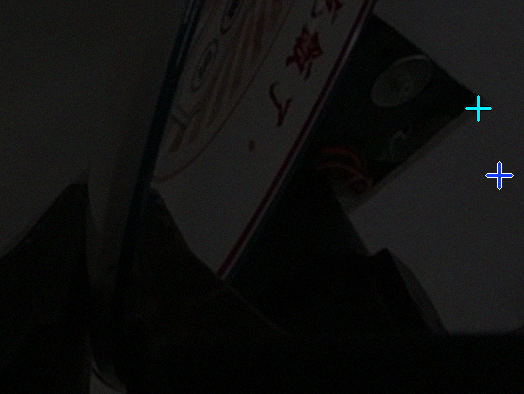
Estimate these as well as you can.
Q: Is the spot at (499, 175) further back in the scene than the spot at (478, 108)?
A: yes
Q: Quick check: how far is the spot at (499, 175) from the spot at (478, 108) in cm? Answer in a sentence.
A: A string stretched from the spot at (499, 175) to the spot at (478, 108) would measure 7.9 cm.
